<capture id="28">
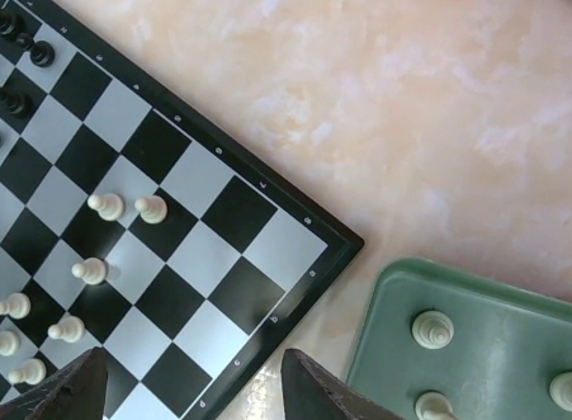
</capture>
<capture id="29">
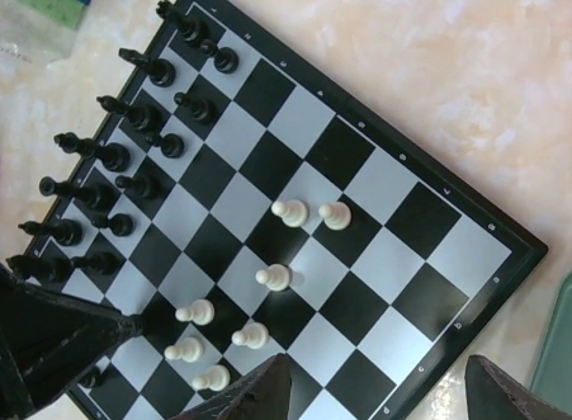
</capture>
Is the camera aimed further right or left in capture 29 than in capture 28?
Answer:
Left
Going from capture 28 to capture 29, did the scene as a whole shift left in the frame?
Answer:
No
